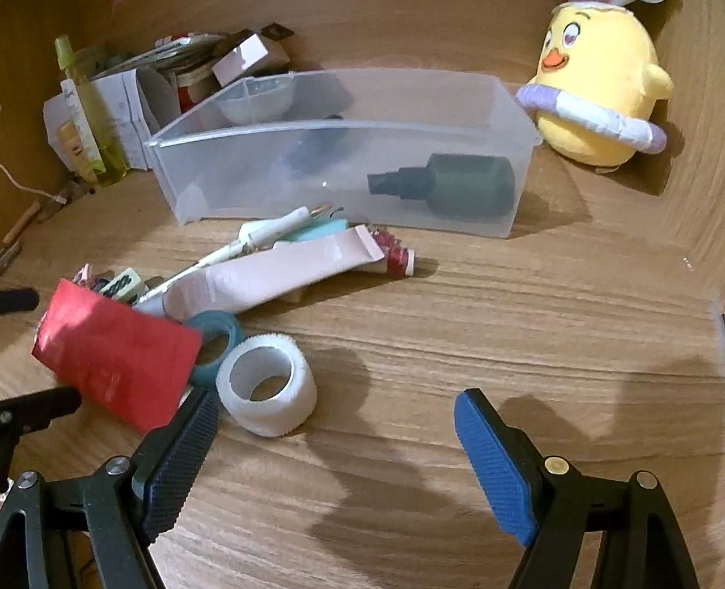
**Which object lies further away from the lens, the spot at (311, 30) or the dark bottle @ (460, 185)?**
spot at (311, 30)

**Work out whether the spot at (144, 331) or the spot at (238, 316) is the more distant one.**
spot at (238, 316)

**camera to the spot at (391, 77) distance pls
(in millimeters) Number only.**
283

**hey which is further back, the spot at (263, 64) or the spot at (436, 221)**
spot at (263, 64)

